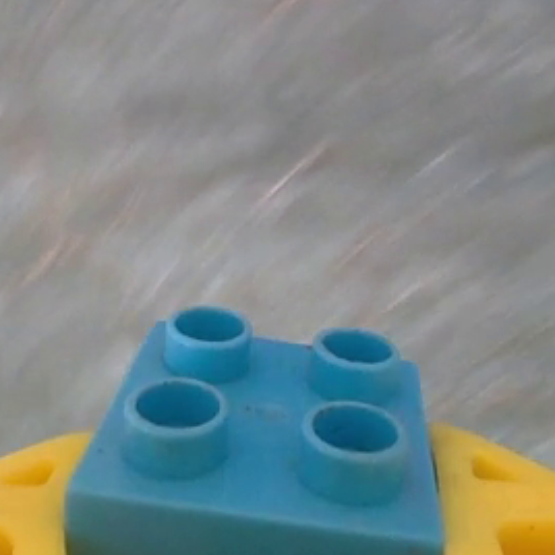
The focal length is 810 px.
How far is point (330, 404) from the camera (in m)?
0.075
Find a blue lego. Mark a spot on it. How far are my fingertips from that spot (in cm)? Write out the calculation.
Where the fingertips would meet: pixel (266, 475), depth ≈ 9.3 cm
Blue lego: pixel (257, 529), depth ≈ 6.6 cm
Forward = object depth - fingertip depth = 6.6 - 9.3 = -2.7 cm
Right of the fingertips ≈ -0.1 cm
Down from the fingertips ≈ -0.6 cm
Distance = √(forward² + right² + down²) = √((-2.7)² + (-0.1)² + (-0.6)²) = 2.8 cm
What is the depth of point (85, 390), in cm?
29.1
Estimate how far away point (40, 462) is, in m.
0.083
